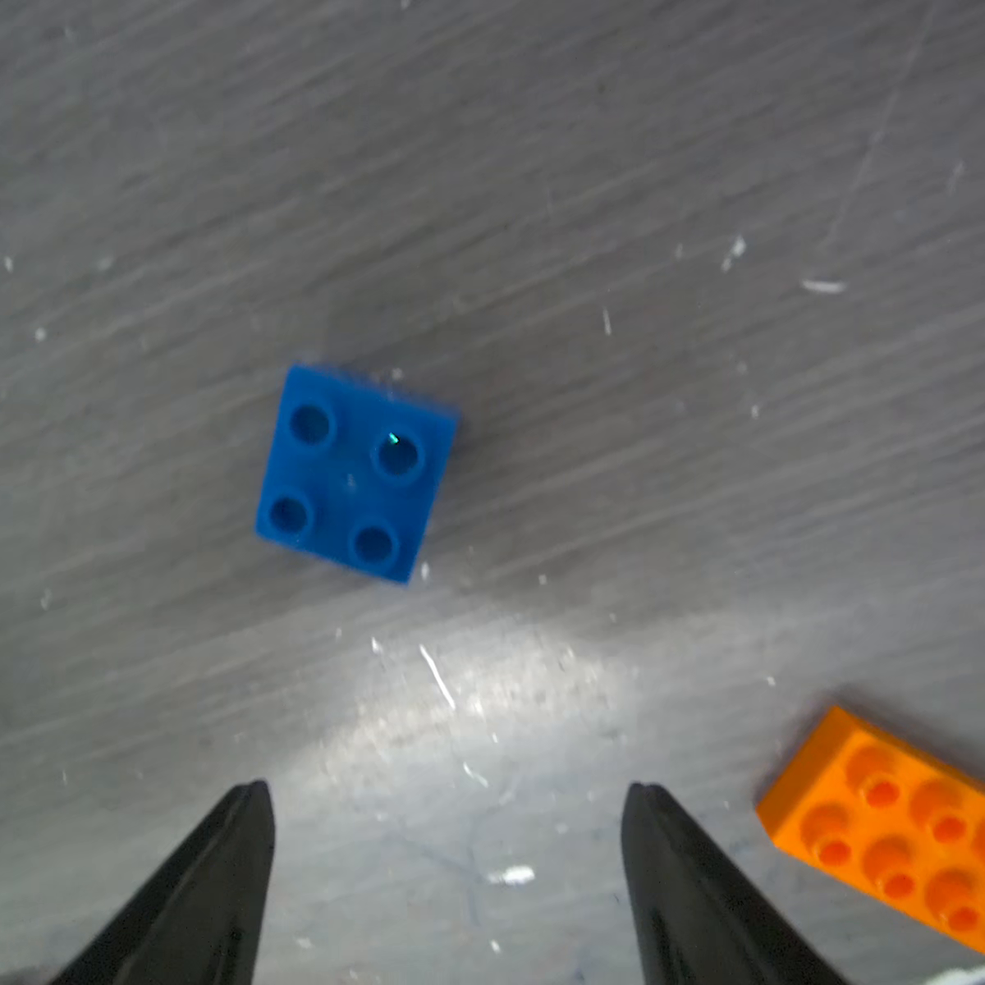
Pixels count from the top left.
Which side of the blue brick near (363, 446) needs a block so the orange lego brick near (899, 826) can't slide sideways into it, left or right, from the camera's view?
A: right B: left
A

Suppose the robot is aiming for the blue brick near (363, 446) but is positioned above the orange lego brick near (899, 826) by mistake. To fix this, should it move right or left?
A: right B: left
B

